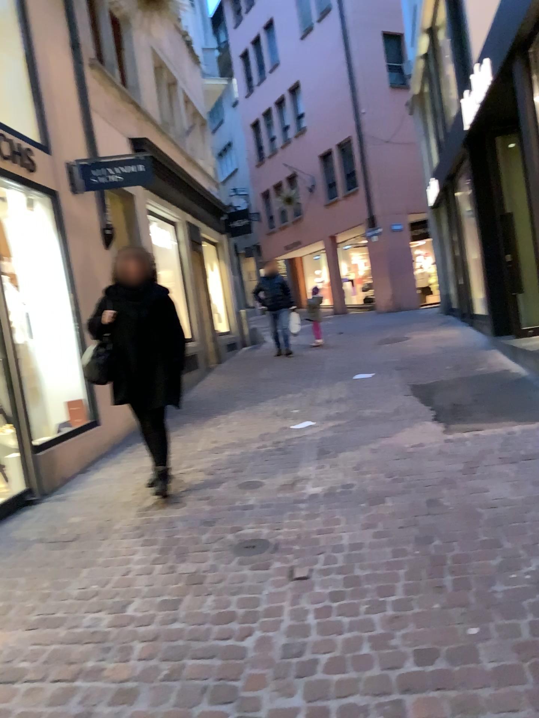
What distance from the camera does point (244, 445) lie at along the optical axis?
16.2ft

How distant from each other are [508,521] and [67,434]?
3455mm

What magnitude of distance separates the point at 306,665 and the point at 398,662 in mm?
316

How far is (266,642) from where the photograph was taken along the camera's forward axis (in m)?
2.20

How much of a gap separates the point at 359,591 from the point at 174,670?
2.59 ft

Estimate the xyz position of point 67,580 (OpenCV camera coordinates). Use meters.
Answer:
(-0.97, 1.11, 2.88)

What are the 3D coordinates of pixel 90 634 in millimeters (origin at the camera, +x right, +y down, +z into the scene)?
(-722, 1145, 2402)

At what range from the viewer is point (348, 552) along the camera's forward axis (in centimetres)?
280

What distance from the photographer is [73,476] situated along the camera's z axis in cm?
475

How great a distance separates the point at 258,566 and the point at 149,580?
0.52 meters

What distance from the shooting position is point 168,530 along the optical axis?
132 inches

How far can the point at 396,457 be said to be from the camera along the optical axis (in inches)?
159

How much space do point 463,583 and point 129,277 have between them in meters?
2.84

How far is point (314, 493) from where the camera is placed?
12.0 feet

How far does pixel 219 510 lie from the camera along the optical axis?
358 centimetres

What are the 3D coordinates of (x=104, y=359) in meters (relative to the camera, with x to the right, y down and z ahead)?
(-1.13, 0.05, 4.09)

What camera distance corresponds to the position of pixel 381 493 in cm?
344
